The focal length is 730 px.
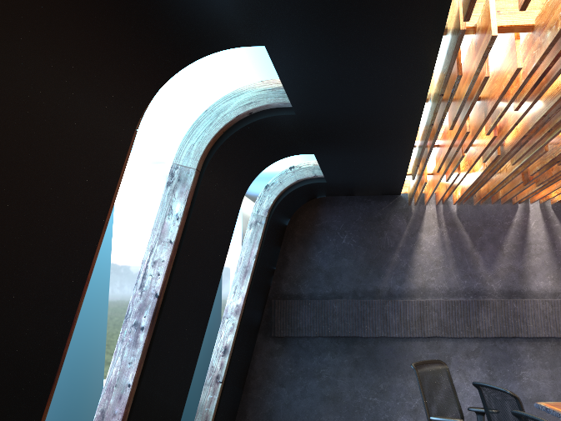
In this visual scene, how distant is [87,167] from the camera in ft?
10.5

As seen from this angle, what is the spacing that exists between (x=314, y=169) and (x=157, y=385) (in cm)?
349

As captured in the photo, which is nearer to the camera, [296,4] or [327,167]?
[296,4]

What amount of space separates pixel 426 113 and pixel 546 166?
2.11 meters

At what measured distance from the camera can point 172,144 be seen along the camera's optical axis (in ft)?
28.7

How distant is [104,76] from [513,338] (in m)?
7.58

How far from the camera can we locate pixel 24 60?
8.06ft

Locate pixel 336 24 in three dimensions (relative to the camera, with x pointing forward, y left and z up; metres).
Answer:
(3.28, -0.26, 0.85)

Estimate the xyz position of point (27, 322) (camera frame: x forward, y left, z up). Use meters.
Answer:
(3.09, 1.02, -0.44)

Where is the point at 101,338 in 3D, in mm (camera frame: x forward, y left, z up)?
(6589, 1540, -1076)

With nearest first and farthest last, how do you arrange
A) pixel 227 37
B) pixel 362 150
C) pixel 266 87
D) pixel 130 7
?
pixel 130 7 → pixel 227 37 → pixel 266 87 → pixel 362 150

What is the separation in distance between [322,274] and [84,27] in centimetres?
731

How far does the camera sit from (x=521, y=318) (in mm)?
9352

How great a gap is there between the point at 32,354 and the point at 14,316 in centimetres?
33

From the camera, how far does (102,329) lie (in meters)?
6.62

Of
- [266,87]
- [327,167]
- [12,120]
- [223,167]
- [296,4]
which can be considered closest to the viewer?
[12,120]

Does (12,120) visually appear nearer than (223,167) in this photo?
Yes

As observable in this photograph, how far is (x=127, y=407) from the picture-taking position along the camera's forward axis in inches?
193

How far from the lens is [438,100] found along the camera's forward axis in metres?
4.19

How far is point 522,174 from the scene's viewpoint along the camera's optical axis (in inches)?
292

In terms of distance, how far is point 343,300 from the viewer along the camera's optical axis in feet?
31.7

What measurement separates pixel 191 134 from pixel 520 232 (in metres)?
5.85

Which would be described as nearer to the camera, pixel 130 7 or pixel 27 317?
pixel 130 7
